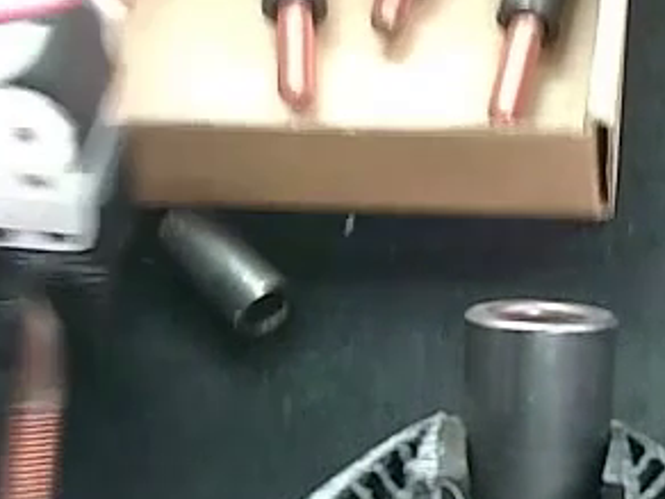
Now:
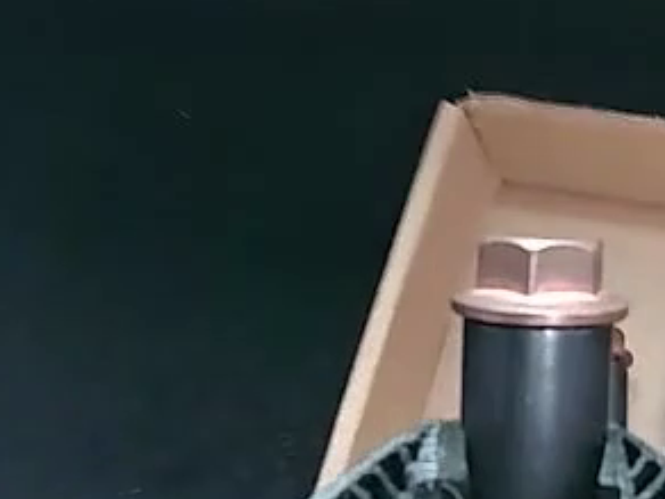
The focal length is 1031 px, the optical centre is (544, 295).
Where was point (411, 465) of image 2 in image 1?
on the gripper
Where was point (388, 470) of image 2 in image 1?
on the gripper
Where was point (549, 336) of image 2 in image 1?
moved
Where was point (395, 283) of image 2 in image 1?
out of view
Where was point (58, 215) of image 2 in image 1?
out of view
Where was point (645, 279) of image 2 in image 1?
out of view
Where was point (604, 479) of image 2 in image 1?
on the gripper
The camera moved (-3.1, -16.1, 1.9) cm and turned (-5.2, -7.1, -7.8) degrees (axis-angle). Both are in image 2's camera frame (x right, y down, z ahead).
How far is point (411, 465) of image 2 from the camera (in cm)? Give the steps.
Same point in image 1: it moves with the camera, so can't triangulate
Estimated depth ≈ 12.2 cm
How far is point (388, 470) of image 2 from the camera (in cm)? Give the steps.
Same point in image 1: it moves with the camera, so can't triangulate
Estimated depth ≈ 12.1 cm
